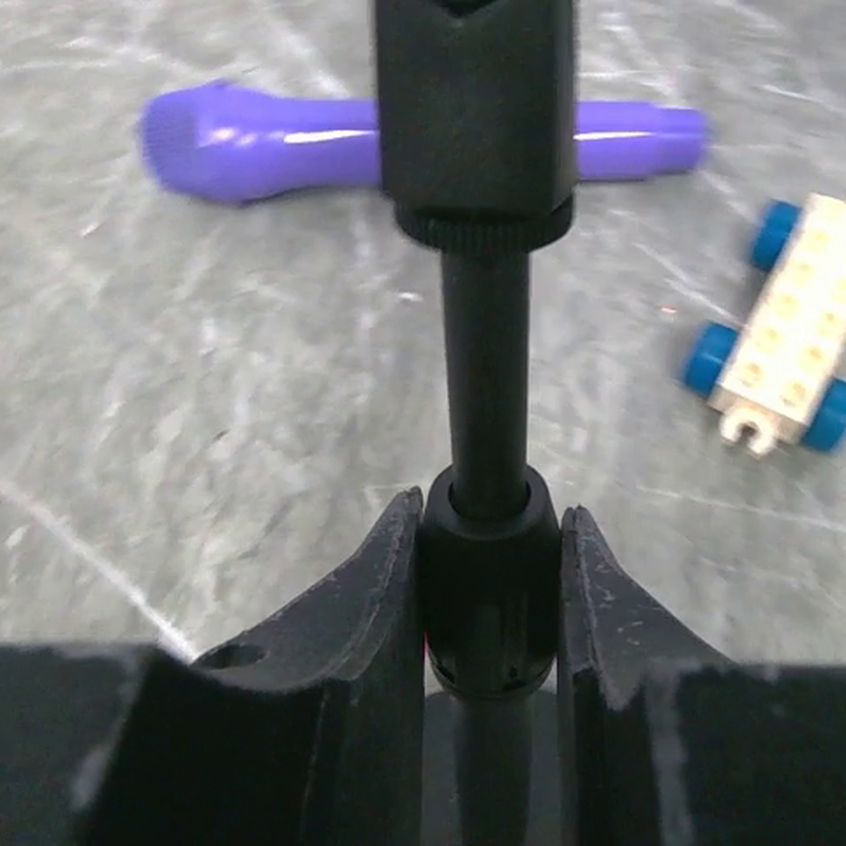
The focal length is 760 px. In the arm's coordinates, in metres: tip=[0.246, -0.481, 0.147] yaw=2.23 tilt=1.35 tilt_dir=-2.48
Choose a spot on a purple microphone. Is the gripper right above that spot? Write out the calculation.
Purple microphone: at (244, 145)
Where the gripper would land: (504, 516)
Gap right in the picture ≈ -0.118 m
Gap up in the picture ≈ 0.189 m
Picture right, in the arm's axes = (cos(yaw), sin(yaw)) = (cos(2.23), sin(2.23)) = (-0.612, 0.790)
Picture up, in the arm's axes = (-sin(yaw), cos(yaw)) = (-0.790, -0.612)
Move = gap right · picture right + gap up · picture up = -0.118 · (-0.612, 0.790) + 0.189 · (-0.790, -0.612) = (-0.077, -0.209) m
Goal = tip + move = (0.246, -0.481) + (-0.077, -0.209) = (0.169, -0.690) m
Length of the move = √((-0.077)² + (-0.209)²) = 0.223 m
Lined up (within 0.02 m)? 0.223 ≥ 0.02, so no
